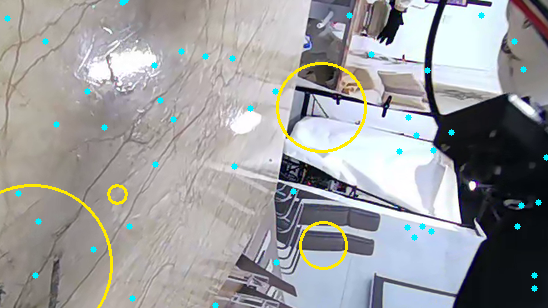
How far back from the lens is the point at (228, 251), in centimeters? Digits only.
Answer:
78.9
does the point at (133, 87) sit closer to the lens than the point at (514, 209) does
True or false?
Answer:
false
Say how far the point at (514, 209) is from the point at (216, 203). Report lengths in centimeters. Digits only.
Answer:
44.9
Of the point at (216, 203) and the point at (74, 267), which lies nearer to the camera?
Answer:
point at (74, 267)
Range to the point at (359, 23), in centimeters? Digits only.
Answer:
259.7
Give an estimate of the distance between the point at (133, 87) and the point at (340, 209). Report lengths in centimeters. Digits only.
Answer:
110.0
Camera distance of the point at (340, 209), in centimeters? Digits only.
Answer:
137.6
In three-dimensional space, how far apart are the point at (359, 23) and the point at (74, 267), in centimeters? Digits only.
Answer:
248.5
